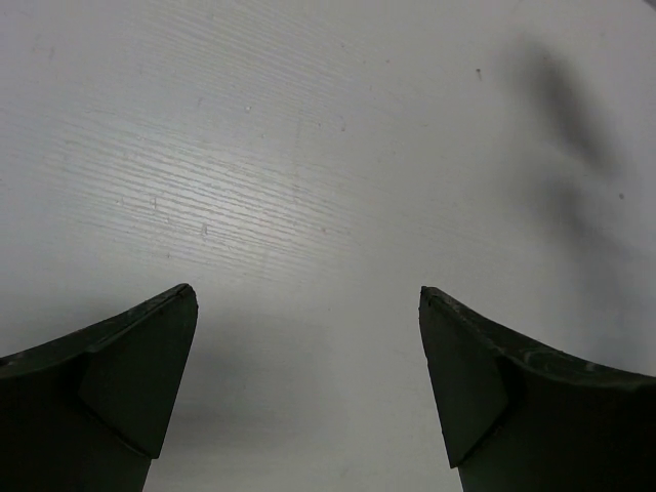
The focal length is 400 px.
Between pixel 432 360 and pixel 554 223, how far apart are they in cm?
29.6

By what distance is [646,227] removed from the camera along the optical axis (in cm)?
41.5

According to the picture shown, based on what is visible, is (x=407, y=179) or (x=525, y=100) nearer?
(x=407, y=179)

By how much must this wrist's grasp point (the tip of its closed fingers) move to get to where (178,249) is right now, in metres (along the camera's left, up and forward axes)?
(0.079, 0.017, 0.091)

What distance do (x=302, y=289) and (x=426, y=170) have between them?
0.443 feet

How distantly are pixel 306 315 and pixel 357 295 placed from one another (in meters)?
0.040

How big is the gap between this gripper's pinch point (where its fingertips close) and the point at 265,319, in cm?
11.7

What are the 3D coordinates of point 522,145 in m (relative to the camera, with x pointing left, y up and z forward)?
(-0.177, 0.092, 0.350)

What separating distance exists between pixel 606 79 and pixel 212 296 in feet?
1.410

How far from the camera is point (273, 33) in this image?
10.48 inches

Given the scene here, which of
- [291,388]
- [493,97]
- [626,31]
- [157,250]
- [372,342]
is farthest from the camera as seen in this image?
[626,31]

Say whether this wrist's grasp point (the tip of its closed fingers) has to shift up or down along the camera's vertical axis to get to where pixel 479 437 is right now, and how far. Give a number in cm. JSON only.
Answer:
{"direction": "down", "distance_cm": 2.6}

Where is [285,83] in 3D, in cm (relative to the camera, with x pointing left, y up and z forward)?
(2.3, 11.1, 26.9)

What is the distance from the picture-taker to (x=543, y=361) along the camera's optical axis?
0.257ft

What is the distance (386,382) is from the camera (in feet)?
0.958

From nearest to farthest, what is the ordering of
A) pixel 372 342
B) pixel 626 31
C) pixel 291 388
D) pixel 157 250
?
pixel 157 250 → pixel 291 388 → pixel 372 342 → pixel 626 31

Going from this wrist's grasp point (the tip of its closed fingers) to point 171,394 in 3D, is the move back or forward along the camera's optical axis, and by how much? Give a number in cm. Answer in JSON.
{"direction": "back", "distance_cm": 2.4}

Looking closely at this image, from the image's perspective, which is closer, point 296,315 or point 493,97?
point 296,315

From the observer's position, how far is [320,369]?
0.894 feet

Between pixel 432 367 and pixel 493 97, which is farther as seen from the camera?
pixel 493 97

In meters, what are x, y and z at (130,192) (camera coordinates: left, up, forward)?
(0.110, 0.033, 0.231)

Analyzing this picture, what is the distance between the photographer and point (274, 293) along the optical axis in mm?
262

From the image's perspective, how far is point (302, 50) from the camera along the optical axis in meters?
0.274

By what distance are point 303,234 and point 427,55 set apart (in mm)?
176

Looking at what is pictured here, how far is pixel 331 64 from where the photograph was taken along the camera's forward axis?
0.282m

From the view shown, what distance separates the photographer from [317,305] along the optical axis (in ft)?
0.896

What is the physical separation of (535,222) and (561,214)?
3.5 cm
